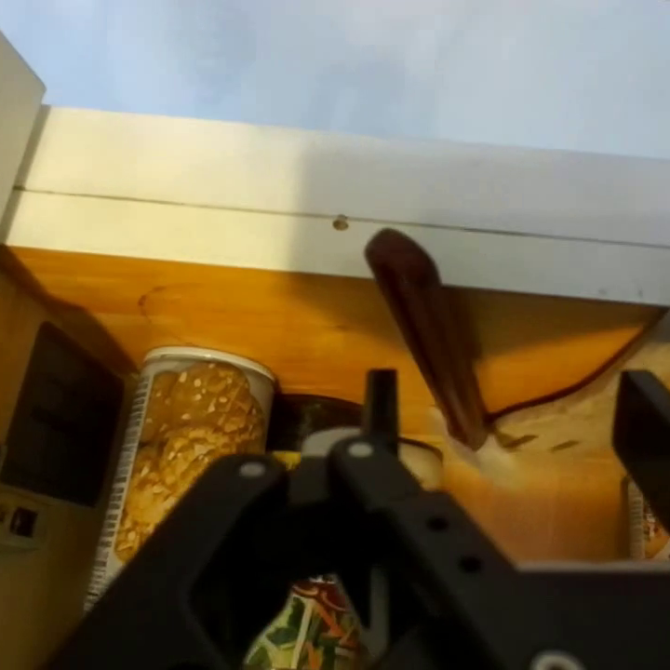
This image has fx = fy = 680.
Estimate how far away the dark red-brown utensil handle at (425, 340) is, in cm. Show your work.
Actual size ≈ 1.7 cm
Opposite edges: (408, 349), (459, 324)
Size in pixels = √((459 - 408)² + (349 - 324)²) = 57 px
Depth = focal length × actual size / size in pixels = 680 × 1.7 / 57 = 20.3 cm
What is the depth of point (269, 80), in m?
0.55
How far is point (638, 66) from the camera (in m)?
0.57
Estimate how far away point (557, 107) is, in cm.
55.1
